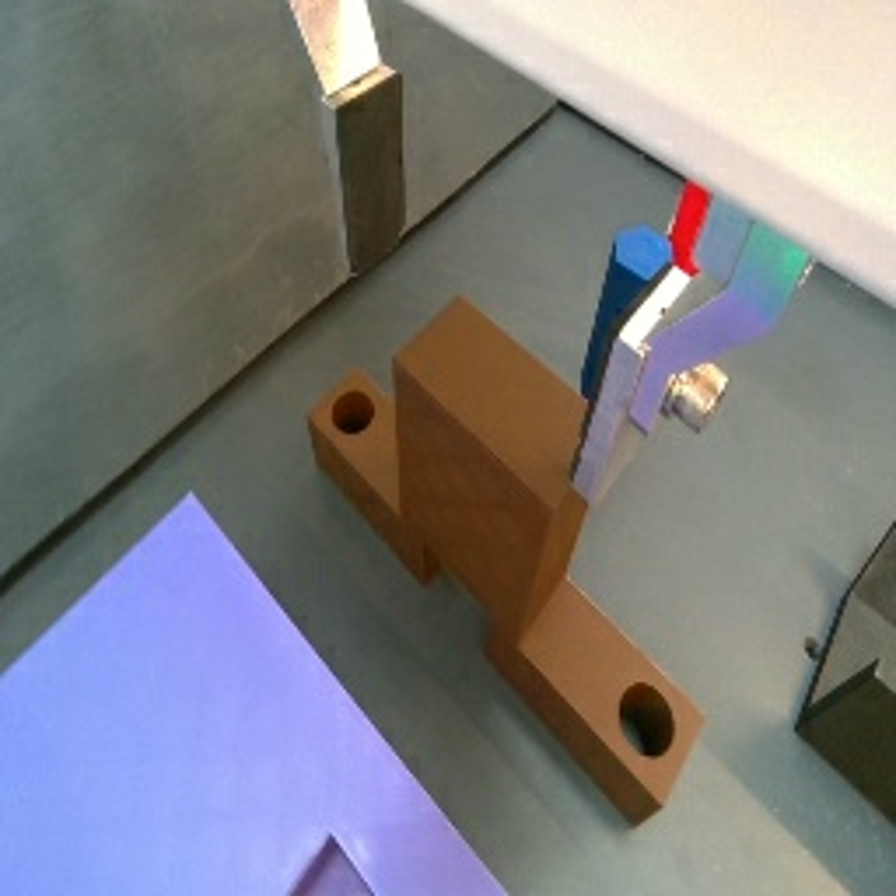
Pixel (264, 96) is 7.2 centimeters above the tabletop.
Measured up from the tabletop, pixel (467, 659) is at 0.0 centimeters.
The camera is 21.9 centimeters above the tabletop.
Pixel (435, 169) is 1.8 centimeters above the tabletop.
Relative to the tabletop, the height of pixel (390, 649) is 0.0 centimeters.
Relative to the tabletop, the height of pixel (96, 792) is 5.4 centimeters.
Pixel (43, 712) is 5.4 centimeters above the tabletop.
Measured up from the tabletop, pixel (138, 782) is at 5.4 centimeters.
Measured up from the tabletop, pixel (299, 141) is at 5.5 centimeters.
